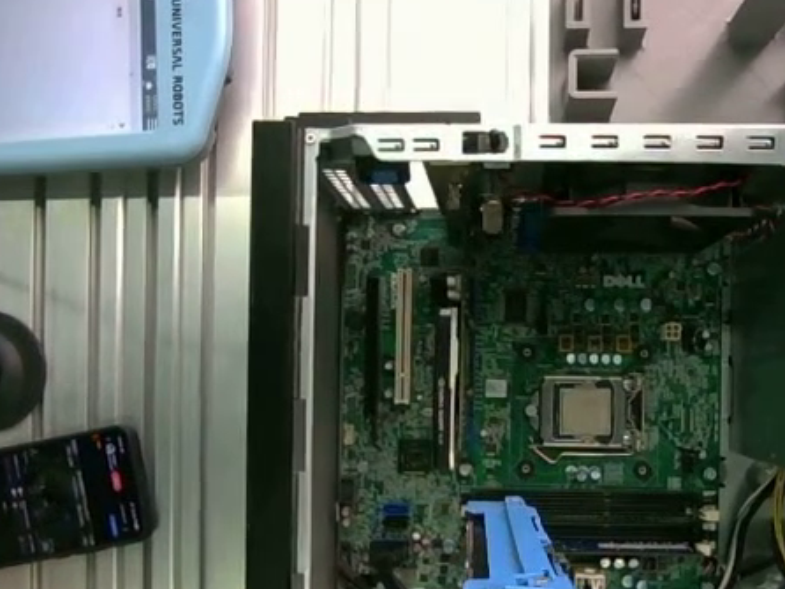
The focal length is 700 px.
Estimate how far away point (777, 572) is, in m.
0.446
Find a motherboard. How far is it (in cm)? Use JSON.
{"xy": [509, 368], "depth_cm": 44.7}
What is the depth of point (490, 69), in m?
0.464
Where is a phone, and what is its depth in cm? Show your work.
Location: (60, 496)
Edges: (17, 446), (40, 560)
Size in pixels = √((40 - 17)² + (560 - 446)²) = 116 px
Physical size ≈ 7.8 cm
Depth = focal length × physical size / size in pixels = 700 × 7.8 / 116 = 47.1 cm
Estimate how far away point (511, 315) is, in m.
0.445
